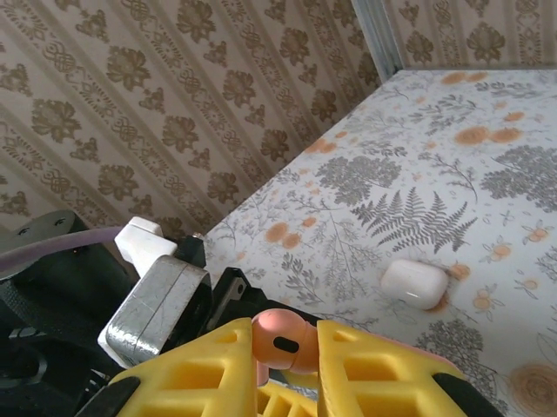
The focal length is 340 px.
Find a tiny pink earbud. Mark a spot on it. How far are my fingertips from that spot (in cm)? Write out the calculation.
Where the fingertips would meet: at (285, 337), depth ≈ 9.3 cm
Tiny pink earbud: at (278, 334), depth ≈ 8.3 cm
Ahead = object depth − fingertip depth = 8.3 − 9.3 = -1.0 cm
Right of the fingertips ≈ -0.2 cm
Down from the fingertips ≈ -0.4 cm
Distance = √(ahead² + right² + down²) = √((-1.0)² + (-0.2)² + (-0.4)²) = 1.1 cm
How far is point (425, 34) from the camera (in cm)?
65.7
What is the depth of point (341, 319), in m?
0.361
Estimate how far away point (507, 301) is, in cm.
29.0
